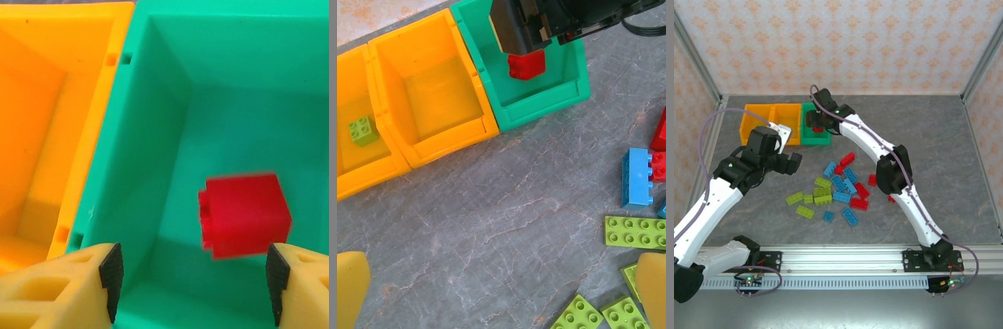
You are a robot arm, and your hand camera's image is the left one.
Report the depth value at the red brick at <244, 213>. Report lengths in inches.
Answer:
5.6 inches
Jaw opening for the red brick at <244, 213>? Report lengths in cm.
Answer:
4.5 centimeters
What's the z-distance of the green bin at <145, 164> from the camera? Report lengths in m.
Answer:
0.168 meters
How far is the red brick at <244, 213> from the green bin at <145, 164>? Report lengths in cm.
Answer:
6.2 centimeters
